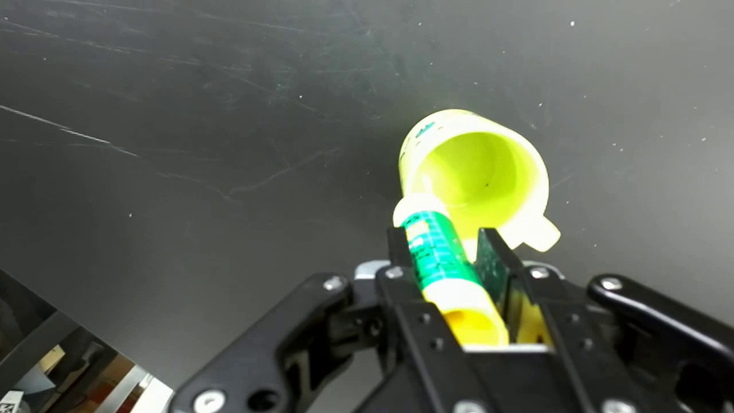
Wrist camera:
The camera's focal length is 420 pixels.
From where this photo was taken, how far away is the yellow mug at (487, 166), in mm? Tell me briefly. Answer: The range from the camera to the yellow mug at (487, 166) is 336mm.
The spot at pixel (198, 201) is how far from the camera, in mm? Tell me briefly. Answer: In this image, the depth of the spot at pixel (198, 201) is roughly 364mm.
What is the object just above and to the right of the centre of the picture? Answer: A yellow mug
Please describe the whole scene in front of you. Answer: A black gripper holds a green-and-yellow tube with a white end, right beside a yellow mug. They are over a dark, scratched surface with small light specks. Past the edge of the surface, some clutter is visible in the bottom-left corner.
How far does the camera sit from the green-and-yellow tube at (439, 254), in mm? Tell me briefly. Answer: The distance between the lens and the green-and-yellow tube at (439, 254) is 148mm.
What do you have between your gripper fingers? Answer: A green-and-yellow tube
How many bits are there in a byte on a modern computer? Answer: Eight bits
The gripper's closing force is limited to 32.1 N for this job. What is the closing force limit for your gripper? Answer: 32.1 N
